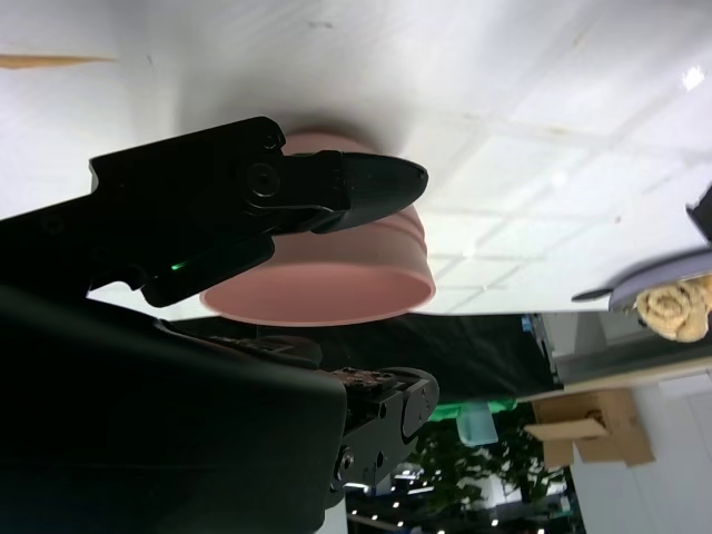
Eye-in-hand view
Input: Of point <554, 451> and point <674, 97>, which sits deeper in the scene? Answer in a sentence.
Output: Point <554, 451> is further.
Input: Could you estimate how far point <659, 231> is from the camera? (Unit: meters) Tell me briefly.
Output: 0.451 meters.
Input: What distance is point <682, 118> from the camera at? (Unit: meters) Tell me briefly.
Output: 0.267 meters or so.
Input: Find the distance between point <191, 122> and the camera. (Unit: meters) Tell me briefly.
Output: Roughly 0.219 meters from the viewpoint.
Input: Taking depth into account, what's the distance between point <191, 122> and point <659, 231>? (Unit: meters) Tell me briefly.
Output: ~0.459 meters
